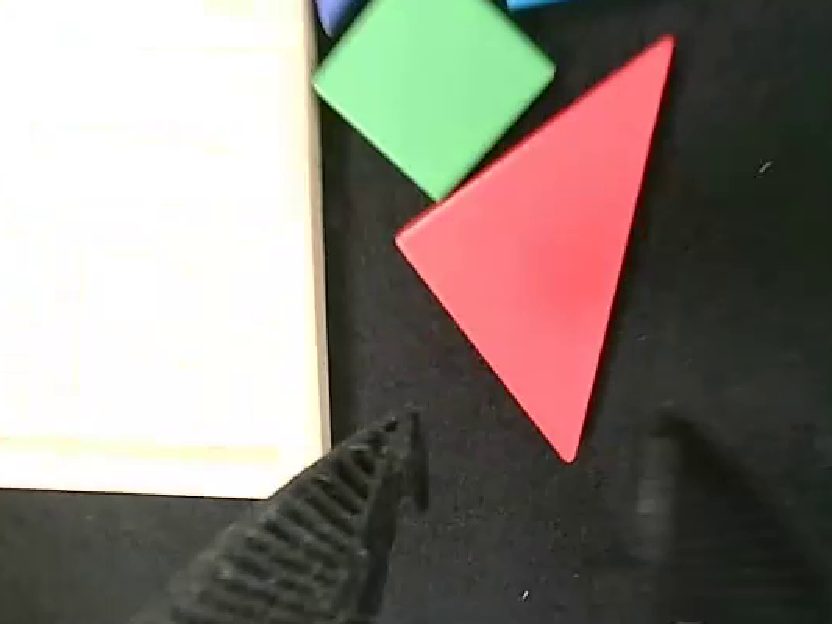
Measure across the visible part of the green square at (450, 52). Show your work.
True size ~ 3.8 cm
Opposite edges: (368, 142), (495, 4)
Apparent size = sqrt((495 - 368)**2 + (142 - 4)**2) = 188 px
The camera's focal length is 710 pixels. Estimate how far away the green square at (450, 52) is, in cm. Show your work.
Depth = focal length * true size / apparent size = 710 * 3.8 / 188 = 14.4 cm
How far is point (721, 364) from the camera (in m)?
0.170
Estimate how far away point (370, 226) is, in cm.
16.3
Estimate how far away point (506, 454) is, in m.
0.181
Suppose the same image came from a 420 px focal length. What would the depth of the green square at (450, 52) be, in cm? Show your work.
Depth = focal length * true size / apparent size = 420 * 3.8 / 188 = 8.5 cm
